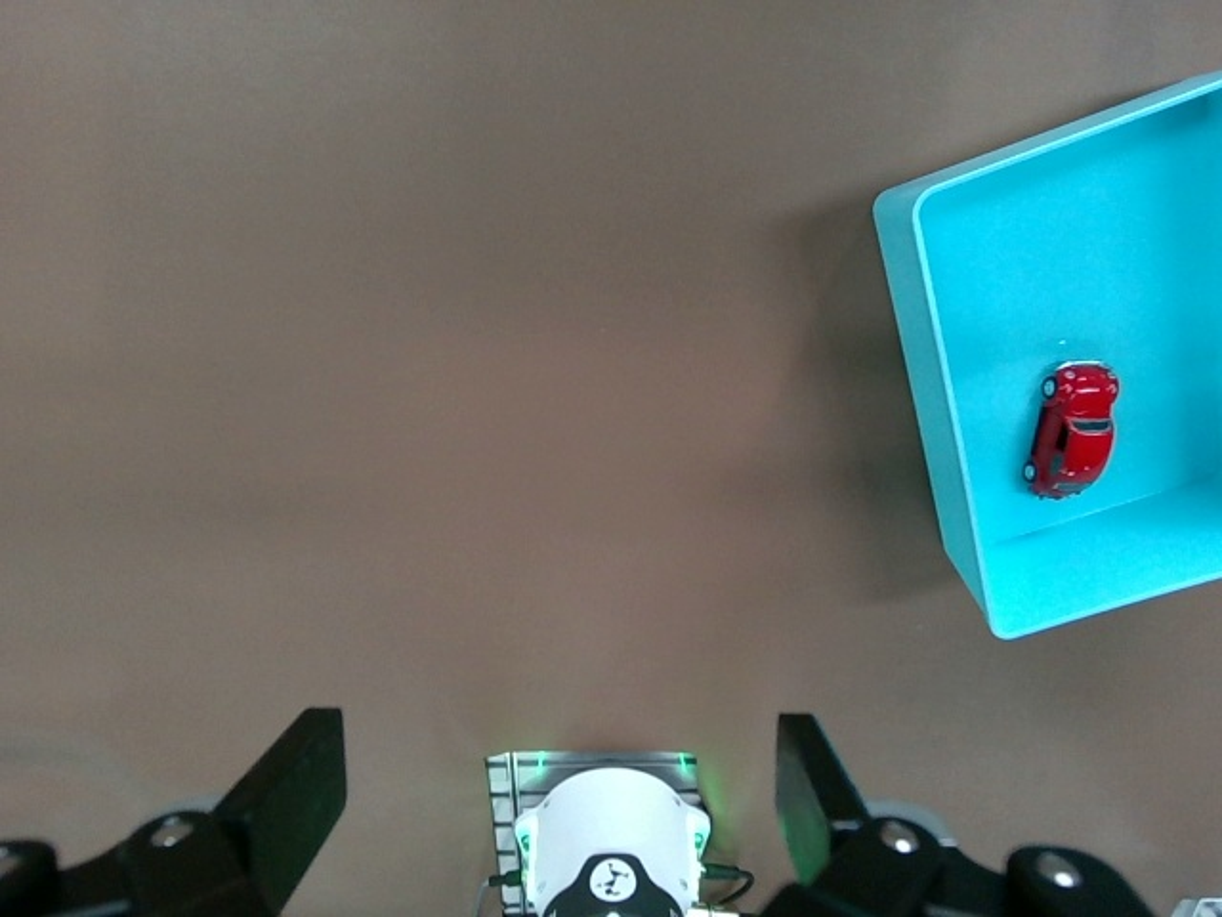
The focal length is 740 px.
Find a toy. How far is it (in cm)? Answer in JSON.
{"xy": [1070, 428], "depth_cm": 53.5}
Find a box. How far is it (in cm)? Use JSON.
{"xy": [936, 421], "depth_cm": 49.6}
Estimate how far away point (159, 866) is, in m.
0.098
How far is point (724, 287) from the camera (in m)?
0.525
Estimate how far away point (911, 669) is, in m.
0.658
